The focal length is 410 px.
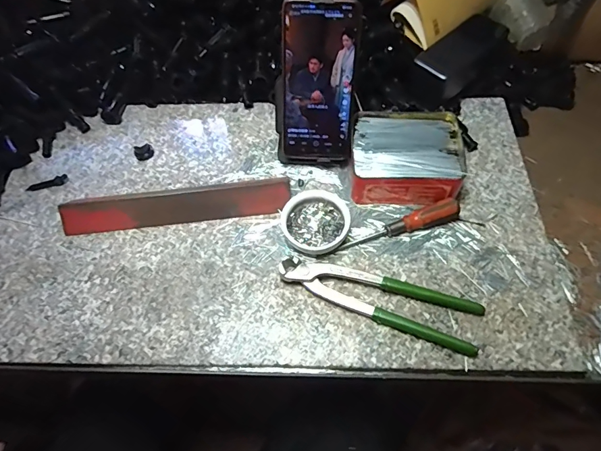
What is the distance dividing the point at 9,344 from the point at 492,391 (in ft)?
2.695

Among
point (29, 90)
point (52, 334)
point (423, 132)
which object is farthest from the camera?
point (29, 90)

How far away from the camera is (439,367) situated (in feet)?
1.254

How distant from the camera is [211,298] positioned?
0.430 m

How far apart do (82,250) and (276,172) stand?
242mm

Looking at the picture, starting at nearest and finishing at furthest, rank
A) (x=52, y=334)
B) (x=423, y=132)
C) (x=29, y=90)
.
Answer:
(x=52, y=334)
(x=423, y=132)
(x=29, y=90)

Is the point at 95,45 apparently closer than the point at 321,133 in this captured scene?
No

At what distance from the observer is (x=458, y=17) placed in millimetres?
555

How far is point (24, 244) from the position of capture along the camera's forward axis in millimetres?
484

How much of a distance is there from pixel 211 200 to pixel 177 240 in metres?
0.058

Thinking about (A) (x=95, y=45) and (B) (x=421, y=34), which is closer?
(B) (x=421, y=34)

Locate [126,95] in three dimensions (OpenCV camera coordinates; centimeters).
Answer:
(-24.9, -18.6, 59.1)

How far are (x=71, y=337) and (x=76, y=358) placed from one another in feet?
0.078

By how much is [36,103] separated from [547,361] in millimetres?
673

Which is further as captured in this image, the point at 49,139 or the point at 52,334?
the point at 49,139

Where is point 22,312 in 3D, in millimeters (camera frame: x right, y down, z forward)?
(-294, 93, 437)

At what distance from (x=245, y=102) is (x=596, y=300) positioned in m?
0.481

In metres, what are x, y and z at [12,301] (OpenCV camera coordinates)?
(-0.310, 0.082, 0.445)

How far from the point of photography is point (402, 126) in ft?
1.614

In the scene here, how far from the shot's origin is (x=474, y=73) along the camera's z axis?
542 millimetres

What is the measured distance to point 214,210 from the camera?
478 mm

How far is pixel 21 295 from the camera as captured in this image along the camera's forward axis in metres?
0.448

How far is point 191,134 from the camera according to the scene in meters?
0.556
